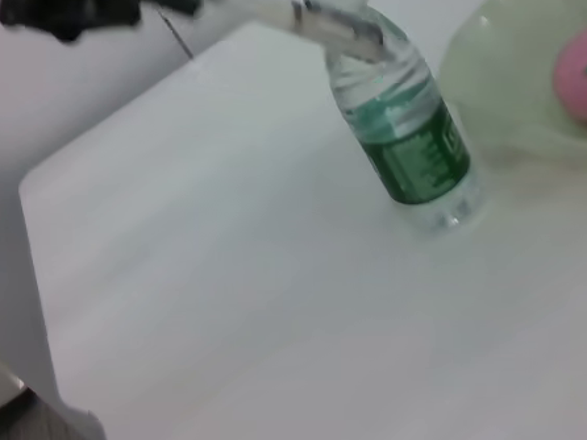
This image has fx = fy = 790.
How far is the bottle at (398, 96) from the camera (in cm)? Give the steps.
Actual size ≈ 5.8 cm
Endpoints: (347, 122), (433, 79)
Size in the image = √((433 - 347)² + (122 - 79)²) = 96 px
Depth = focal length × actual size / size in the image = 790 × 5.8 / 96 = 47.7 cm
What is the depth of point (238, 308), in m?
0.55
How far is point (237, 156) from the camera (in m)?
0.71
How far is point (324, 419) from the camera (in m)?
0.45
